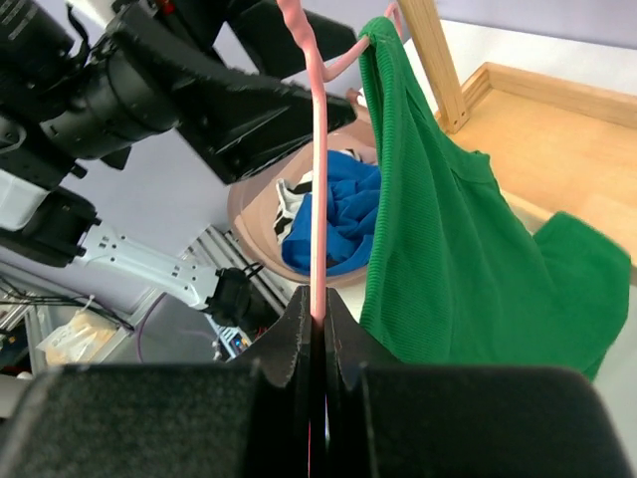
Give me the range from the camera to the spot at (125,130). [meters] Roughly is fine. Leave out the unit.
0.24
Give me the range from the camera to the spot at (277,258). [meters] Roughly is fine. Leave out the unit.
0.73
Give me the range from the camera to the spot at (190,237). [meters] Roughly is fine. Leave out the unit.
0.93
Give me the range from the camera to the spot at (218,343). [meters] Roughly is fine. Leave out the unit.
0.75
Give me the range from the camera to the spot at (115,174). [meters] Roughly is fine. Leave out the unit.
0.75
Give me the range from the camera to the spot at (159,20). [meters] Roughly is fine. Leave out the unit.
0.22
